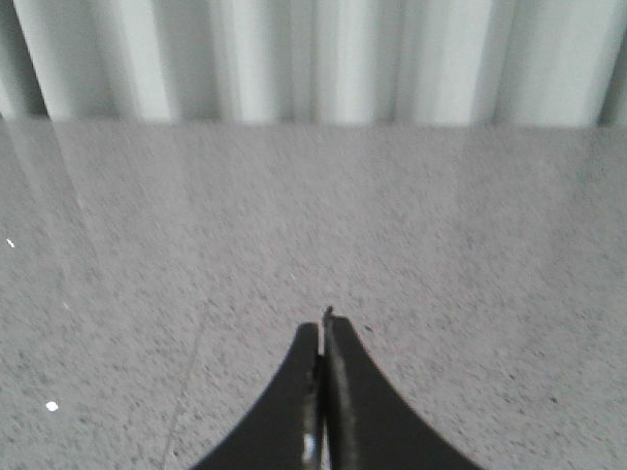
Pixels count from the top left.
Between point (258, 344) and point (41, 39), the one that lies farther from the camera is point (41, 39).
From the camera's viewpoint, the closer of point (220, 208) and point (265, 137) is point (220, 208).
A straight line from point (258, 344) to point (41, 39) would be 19.7 in long.
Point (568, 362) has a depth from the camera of 13.8 in.
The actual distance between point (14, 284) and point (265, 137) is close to 13.0 in.
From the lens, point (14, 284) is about 16.3 in away.
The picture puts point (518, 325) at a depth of 14.9 in.
